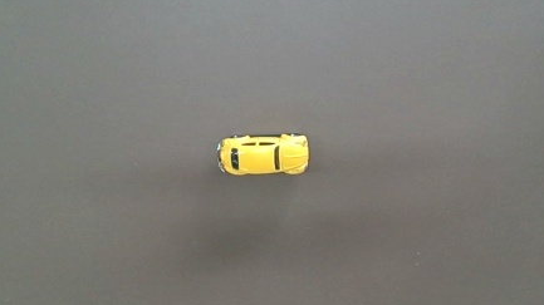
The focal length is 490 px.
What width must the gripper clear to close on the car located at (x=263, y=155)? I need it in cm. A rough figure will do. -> 5 centimetres.
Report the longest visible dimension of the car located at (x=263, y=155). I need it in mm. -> 108 millimetres.
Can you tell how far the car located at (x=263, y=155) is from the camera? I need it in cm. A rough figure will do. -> 57 centimetres.
